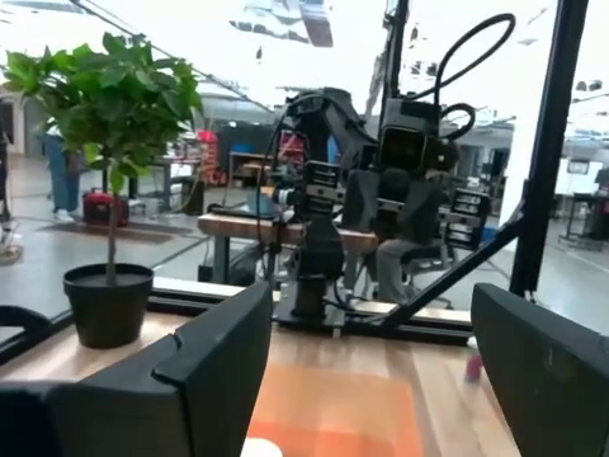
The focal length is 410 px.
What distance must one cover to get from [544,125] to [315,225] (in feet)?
1.349

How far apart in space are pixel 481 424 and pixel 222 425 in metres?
0.516

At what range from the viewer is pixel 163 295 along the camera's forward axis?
2.667ft

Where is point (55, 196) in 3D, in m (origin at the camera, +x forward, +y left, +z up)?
(5.535, 3.171, 0.413)

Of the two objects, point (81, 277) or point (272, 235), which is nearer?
point (81, 277)

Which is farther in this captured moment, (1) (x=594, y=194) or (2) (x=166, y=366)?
(1) (x=594, y=194)

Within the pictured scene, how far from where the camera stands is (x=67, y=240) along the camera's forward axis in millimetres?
4758

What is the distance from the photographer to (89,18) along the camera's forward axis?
4.875 meters

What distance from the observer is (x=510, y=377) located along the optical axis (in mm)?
83

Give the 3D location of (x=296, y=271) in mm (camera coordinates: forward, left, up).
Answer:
(741, 13, -76)

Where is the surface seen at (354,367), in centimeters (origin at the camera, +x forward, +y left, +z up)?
(61.5, -7.7, -21.0)

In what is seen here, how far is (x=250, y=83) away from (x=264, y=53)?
0.382m

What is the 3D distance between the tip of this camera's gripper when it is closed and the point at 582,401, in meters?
0.053

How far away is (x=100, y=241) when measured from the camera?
481.9 cm

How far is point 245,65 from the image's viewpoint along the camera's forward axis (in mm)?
5068

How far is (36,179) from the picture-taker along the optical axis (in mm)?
5702

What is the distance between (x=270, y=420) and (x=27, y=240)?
5.057 meters

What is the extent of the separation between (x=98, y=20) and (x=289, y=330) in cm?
542.2

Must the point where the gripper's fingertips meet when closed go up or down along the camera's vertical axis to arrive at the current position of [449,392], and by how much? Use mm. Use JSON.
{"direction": "down", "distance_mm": 210}

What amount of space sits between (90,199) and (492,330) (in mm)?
5861

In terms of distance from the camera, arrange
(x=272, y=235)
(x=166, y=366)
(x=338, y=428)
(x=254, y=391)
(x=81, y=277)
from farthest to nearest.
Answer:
(x=272, y=235) > (x=81, y=277) > (x=338, y=428) > (x=254, y=391) > (x=166, y=366)

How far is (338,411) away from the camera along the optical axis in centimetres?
46.6

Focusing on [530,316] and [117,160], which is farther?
[117,160]

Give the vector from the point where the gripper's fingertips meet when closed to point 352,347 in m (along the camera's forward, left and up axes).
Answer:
(0.570, -0.060, -0.178)

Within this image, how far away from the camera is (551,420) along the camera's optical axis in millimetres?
70

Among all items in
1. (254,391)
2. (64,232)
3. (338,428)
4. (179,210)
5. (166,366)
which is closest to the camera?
(166,366)

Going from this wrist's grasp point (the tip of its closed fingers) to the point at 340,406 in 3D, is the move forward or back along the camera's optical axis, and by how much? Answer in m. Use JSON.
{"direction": "forward", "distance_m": 0.358}
